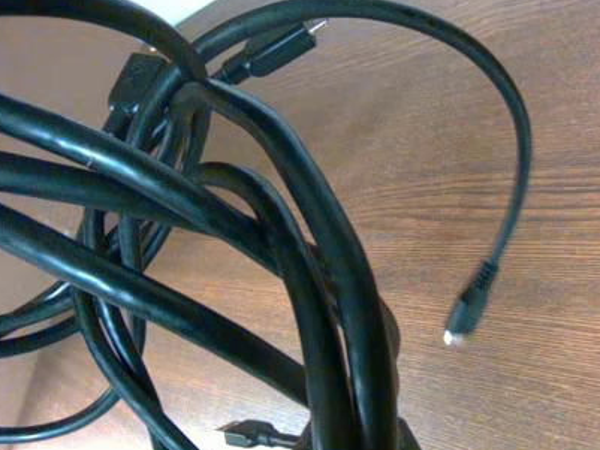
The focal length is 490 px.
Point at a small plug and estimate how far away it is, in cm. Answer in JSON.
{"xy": [473, 298], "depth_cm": 33.9}
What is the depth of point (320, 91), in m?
0.532
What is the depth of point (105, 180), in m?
0.086
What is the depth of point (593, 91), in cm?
32.6
